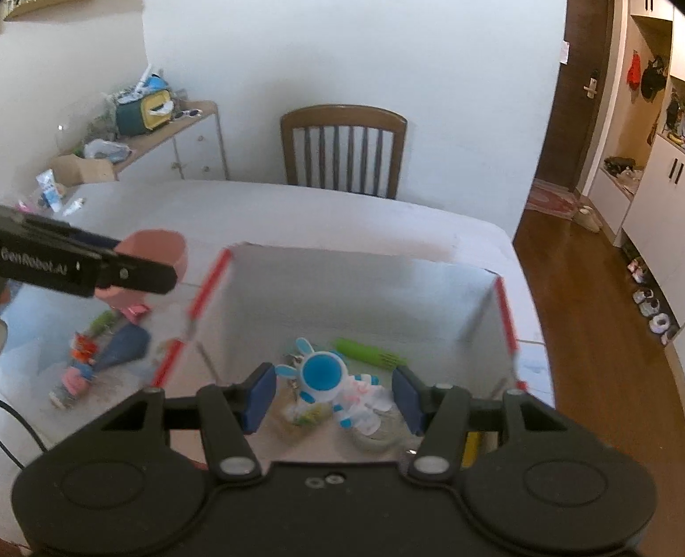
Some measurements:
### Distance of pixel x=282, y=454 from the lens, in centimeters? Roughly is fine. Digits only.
27

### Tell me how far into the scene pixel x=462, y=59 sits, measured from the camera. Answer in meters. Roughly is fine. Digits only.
0.87

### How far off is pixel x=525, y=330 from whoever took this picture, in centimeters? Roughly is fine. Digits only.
38

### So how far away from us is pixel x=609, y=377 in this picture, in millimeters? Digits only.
1114

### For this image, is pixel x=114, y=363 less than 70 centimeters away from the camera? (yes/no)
Yes

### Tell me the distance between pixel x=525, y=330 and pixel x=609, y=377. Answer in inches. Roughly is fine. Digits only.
52

